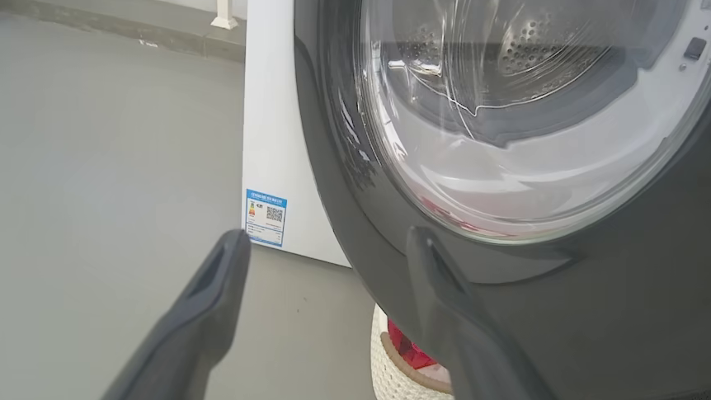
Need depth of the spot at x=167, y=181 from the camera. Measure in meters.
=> 0.782 m
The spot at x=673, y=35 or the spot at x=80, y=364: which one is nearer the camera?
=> The spot at x=673, y=35
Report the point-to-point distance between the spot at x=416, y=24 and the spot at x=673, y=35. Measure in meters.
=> 0.270 m
